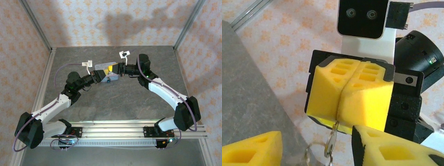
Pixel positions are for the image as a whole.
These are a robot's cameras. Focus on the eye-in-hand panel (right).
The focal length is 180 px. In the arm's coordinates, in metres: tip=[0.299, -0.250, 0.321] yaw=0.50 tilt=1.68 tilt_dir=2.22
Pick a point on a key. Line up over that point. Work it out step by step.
Key: pixel (335, 125)
Going straight down, the gripper lands at: (316, 134)
Offset right in the image ≈ 0.003 m
Offset up in the image ≈ 0.002 m
Image right, in the arm's axes = (cos(yaw), sin(yaw)) = (cos(0.50), sin(0.50)) = (0.878, 0.479)
Image up, in the arm's axes = (-sin(yaw), cos(yaw)) = (-0.479, 0.878)
Move = offset right × image right + offset up × image up = 0.003 × (0.878, 0.479) + 0.002 × (-0.479, 0.878) = (0.002, 0.003) m
Target = tip + move = (0.299, -0.250) + (0.002, 0.003) = (0.301, -0.247) m
Length of the move = √(0.002² + 0.003²) = 0.004 m
Lined up already (within 0.02 m)? 0.004 < 0.02, so yes
